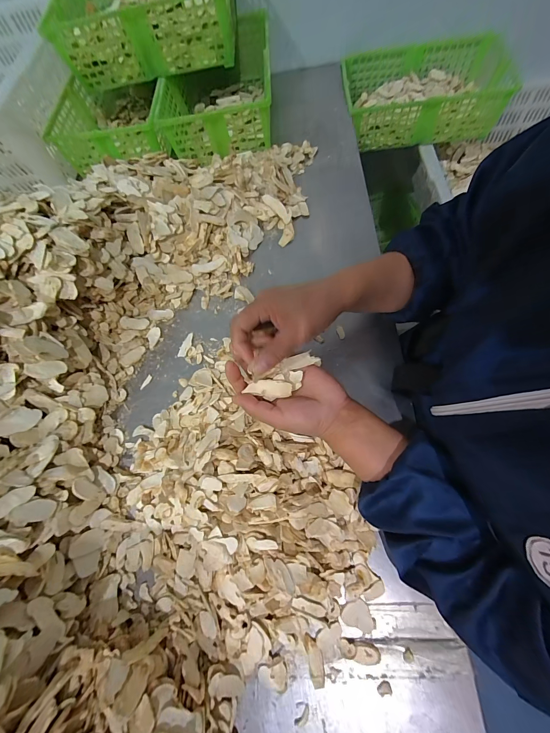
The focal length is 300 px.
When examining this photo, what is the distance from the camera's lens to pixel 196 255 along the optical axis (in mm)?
519

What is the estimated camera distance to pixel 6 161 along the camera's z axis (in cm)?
57.2

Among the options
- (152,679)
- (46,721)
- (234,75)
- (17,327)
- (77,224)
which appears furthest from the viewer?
(234,75)

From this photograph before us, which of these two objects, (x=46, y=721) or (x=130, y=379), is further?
(x=130, y=379)

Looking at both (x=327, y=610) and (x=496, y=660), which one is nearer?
(x=496, y=660)

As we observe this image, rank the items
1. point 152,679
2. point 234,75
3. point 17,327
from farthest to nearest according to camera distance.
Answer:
point 234,75
point 17,327
point 152,679

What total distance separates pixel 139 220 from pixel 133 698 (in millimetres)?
580

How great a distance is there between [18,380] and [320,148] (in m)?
0.66

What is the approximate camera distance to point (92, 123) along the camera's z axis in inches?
27.12

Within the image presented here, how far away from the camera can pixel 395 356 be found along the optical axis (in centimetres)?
42.9

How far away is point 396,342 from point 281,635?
0.38m

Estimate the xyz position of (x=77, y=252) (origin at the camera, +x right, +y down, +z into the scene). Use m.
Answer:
(-0.258, -0.149, 0.394)

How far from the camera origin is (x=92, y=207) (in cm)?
43.1

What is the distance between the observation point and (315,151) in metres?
0.61

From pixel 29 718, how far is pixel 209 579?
0.529 ft

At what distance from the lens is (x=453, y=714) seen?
0.29 meters

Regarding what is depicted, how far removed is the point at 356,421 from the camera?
0.34 m

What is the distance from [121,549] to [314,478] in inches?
9.96

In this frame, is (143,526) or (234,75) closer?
(143,526)

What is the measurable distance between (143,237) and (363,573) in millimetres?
553

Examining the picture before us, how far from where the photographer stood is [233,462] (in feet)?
1.17

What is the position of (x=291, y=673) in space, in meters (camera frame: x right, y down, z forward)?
(0.017, 0.319, 0.314)

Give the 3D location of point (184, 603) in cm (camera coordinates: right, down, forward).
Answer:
(-10.2, 26.6, 33.9)
